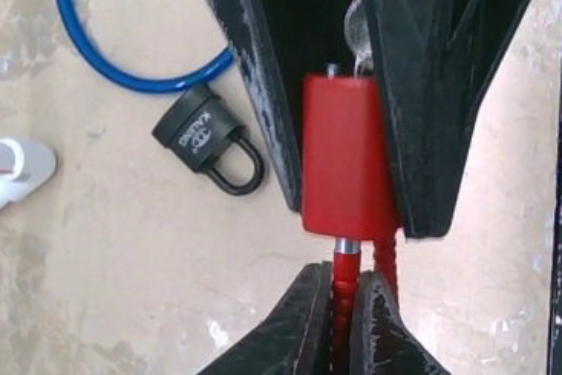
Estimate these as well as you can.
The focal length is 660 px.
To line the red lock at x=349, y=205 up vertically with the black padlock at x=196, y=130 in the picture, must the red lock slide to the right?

no

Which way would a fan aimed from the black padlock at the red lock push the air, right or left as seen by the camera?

right

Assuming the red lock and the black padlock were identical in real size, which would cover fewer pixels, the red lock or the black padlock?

the black padlock

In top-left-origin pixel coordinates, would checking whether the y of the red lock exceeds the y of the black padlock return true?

yes

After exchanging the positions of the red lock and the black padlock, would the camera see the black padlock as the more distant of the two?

no

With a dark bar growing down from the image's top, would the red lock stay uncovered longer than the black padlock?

yes

